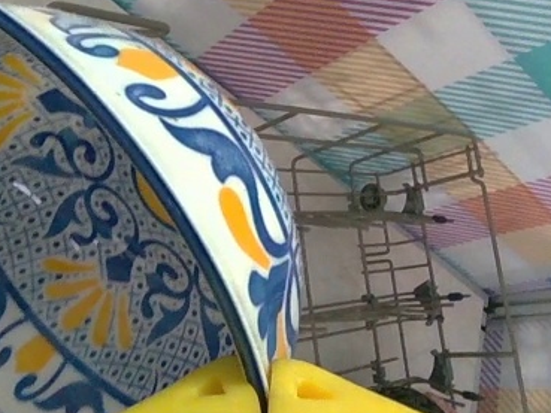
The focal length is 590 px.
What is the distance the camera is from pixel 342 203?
2.225 feet

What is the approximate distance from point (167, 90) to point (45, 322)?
102 millimetres

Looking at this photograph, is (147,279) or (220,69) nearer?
(147,279)

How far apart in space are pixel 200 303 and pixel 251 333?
71mm

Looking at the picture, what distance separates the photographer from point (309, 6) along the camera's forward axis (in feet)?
1.724

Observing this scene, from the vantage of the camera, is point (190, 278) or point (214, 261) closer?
point (214, 261)

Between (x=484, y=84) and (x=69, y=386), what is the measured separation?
0.493m

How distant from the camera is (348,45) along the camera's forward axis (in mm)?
554

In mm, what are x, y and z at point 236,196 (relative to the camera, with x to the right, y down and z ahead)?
(-6, -2, 94)

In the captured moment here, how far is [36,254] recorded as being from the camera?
0.166 m

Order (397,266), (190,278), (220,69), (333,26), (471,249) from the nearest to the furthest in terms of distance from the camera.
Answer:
(190,278) < (333,26) < (220,69) < (397,266) < (471,249)

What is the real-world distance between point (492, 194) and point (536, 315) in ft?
0.879

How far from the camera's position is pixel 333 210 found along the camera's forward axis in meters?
0.643

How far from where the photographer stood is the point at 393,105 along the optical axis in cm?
61.2

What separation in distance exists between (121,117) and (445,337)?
2.527ft

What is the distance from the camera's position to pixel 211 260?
0.081 meters

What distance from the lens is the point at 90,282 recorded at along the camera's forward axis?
0.544 ft

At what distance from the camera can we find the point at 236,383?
3.26 inches

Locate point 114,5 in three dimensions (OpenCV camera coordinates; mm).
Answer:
(-158, -197, 559)

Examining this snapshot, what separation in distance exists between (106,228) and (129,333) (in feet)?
0.096

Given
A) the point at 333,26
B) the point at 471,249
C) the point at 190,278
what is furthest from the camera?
the point at 471,249

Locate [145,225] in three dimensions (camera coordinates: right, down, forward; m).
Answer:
(-0.035, 0.005, 0.159)

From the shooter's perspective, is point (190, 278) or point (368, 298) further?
point (368, 298)
